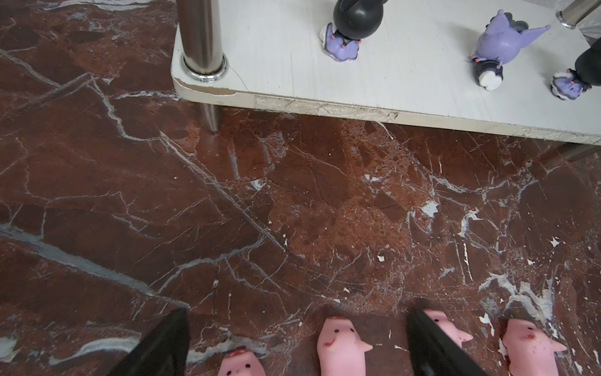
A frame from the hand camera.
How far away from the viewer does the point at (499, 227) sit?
around 280 millimetres
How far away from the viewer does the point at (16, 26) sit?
around 219 millimetres
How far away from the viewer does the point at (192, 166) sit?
around 217 millimetres
